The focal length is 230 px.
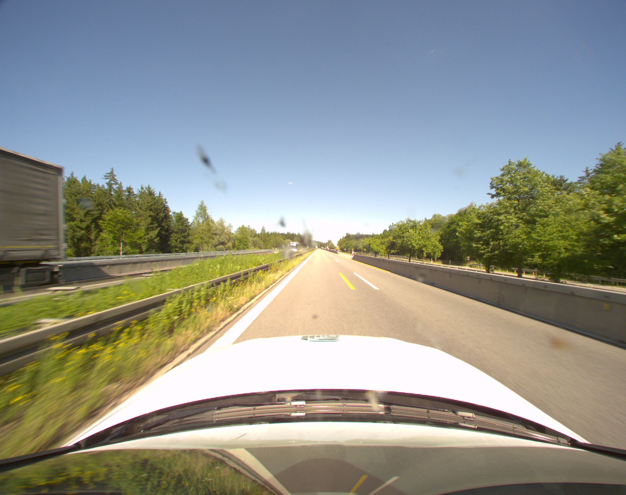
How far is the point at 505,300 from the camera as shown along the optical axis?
5.79 meters

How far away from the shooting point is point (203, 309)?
4.27 m

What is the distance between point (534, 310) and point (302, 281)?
8137 millimetres

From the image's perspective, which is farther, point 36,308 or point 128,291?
point 128,291

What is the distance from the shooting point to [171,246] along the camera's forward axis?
64580 millimetres

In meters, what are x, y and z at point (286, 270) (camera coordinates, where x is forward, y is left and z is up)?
(14.22, 1.85, -1.47)

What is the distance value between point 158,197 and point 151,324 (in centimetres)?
7727

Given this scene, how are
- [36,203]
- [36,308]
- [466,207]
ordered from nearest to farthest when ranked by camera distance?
[36,308], [36,203], [466,207]

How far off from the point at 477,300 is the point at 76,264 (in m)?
13.3

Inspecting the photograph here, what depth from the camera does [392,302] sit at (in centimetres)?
656

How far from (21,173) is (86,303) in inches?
260

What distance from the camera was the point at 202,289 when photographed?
15.8 feet

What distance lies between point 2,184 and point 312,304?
8631 millimetres

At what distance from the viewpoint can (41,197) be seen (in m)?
6.91

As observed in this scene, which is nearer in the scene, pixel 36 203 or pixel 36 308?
pixel 36 308

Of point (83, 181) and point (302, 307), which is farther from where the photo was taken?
point (83, 181)

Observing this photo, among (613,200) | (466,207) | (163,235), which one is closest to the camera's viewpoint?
(613,200)

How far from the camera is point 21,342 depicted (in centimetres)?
202

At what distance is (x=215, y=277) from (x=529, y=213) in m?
17.8

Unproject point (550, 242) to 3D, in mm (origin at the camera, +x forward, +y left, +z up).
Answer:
(11912, -11861, 179)

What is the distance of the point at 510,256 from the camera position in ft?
47.1

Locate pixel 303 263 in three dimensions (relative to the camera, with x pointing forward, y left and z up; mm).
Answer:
(23904, 1413, -1743)

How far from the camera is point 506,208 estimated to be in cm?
1439
